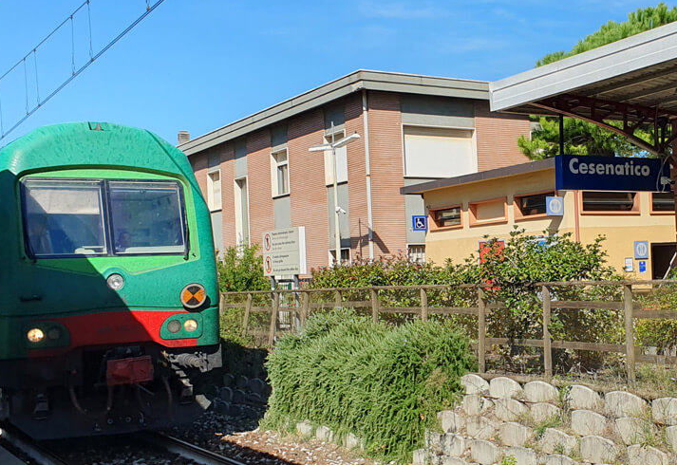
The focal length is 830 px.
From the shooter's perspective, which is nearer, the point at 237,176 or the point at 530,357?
the point at 530,357

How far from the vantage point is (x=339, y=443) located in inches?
390

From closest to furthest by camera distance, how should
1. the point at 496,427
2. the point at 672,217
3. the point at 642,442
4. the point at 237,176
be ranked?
the point at 642,442 → the point at 496,427 → the point at 672,217 → the point at 237,176

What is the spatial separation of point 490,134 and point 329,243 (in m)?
6.52

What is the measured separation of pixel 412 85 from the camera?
25.0m

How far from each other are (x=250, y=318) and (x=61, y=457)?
17.5ft

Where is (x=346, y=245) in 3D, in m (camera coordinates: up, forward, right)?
(-0.40, 25.46, 0.23)

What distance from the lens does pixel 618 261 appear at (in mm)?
20868

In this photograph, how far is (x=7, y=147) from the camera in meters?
9.49

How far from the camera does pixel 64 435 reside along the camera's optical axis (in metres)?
9.14

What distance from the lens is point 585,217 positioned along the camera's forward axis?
65.9 feet

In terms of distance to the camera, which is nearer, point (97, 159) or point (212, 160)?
point (97, 159)

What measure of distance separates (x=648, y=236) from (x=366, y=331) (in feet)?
43.2

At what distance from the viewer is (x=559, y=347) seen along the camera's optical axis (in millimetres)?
8489

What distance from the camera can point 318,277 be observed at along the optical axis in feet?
52.0

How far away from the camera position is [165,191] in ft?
32.6

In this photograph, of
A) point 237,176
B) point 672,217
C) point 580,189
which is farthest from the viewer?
point 237,176

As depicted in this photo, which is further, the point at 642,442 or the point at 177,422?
the point at 177,422

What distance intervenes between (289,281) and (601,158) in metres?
15.6

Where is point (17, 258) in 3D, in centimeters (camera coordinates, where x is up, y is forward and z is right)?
(-28, 893, -350)

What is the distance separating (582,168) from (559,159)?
375 mm

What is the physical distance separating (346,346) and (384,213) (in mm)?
14398

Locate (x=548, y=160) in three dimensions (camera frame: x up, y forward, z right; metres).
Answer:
(1.65, 19.21, 4.83)
